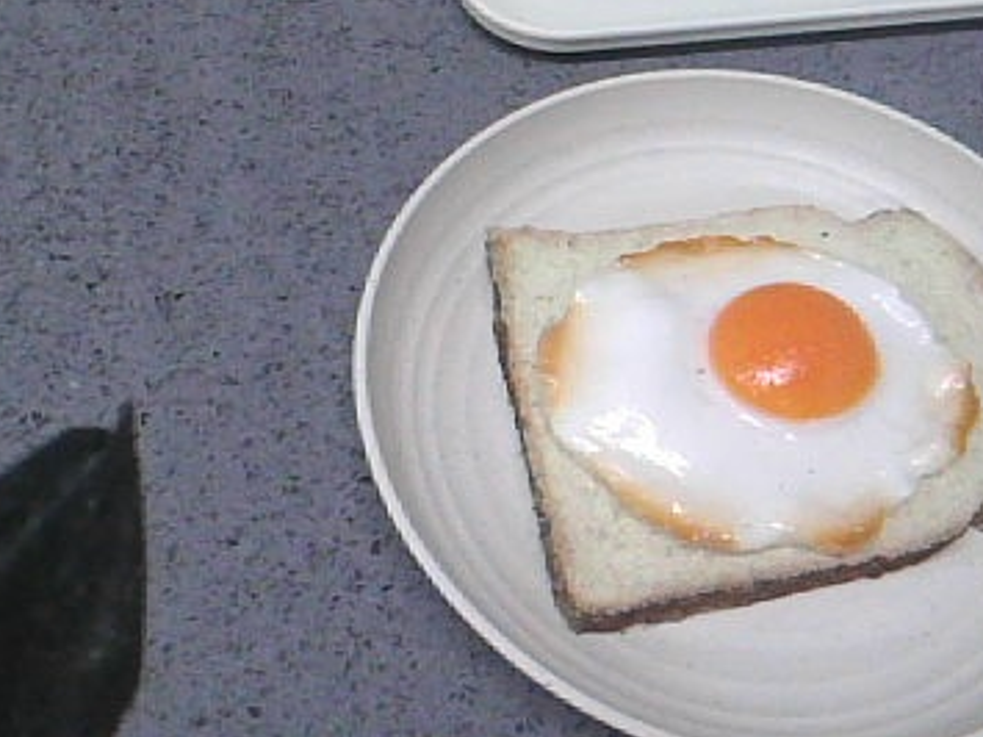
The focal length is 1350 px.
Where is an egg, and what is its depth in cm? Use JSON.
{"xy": [757, 392], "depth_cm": 32.4}
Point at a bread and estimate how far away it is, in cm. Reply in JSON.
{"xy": [621, 572], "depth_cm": 30.0}
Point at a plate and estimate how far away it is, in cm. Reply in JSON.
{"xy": [868, 674], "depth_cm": 30.6}
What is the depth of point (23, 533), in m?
0.09
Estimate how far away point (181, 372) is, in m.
0.34
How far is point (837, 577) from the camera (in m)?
0.31
